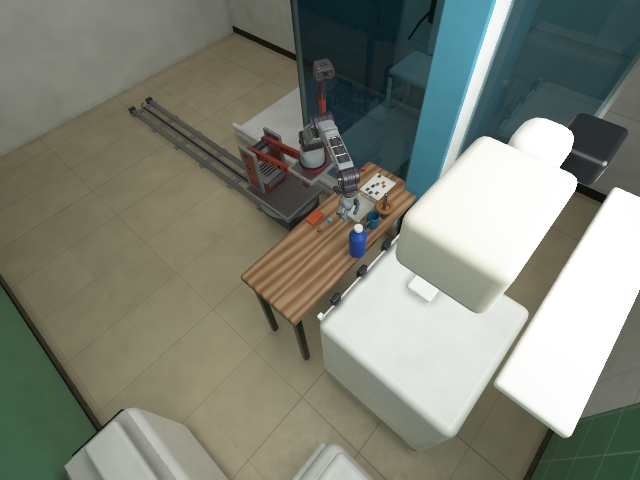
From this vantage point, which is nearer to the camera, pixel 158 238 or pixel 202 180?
pixel 158 238

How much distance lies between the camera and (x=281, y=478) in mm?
2018

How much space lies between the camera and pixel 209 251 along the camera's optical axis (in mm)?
2901

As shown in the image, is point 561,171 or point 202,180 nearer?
point 561,171

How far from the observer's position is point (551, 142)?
0.955 metres

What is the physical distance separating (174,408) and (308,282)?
49.97 inches

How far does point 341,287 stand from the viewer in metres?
2.664

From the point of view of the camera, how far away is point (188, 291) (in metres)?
2.707

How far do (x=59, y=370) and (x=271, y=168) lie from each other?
199.0 cm

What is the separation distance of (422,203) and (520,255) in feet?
0.730

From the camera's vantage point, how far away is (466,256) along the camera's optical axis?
0.734 meters

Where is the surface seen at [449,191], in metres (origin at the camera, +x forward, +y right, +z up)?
(0.817, 0.294, 0.110)

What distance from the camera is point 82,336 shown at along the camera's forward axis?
2547mm

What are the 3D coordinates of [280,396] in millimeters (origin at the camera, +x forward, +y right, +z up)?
(2260, -248, -984)

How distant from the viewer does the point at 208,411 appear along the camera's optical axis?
7.321 ft

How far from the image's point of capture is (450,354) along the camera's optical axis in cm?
152.3

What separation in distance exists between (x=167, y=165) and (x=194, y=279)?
135.8 centimetres

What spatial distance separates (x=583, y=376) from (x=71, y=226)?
3.615m

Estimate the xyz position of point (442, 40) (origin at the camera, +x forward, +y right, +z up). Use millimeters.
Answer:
(1407, 479, 781)

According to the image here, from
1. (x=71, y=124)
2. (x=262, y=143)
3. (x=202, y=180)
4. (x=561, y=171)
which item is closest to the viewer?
(x=561, y=171)

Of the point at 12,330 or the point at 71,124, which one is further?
the point at 71,124

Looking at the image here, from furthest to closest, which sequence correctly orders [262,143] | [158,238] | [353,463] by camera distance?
[158,238] → [262,143] → [353,463]

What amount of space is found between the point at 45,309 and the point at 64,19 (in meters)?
2.791
